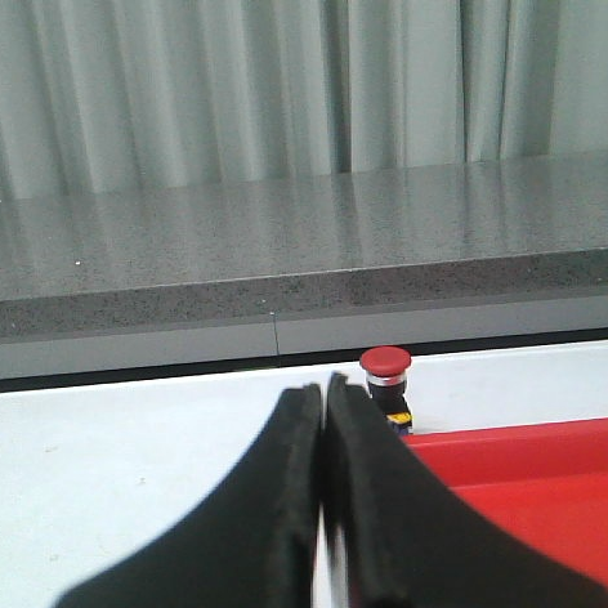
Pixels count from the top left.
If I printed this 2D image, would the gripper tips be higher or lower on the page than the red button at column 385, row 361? In the 2D image, the gripper tips appear lower than the red button at column 385, row 361.
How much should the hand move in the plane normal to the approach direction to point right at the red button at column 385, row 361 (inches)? You'd move 2.1 inches right and 5.8 inches down.
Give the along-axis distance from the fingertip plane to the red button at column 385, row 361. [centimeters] Still 32.1 centimeters.
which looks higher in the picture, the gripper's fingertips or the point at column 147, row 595 The gripper's fingertips are higher in the picture.
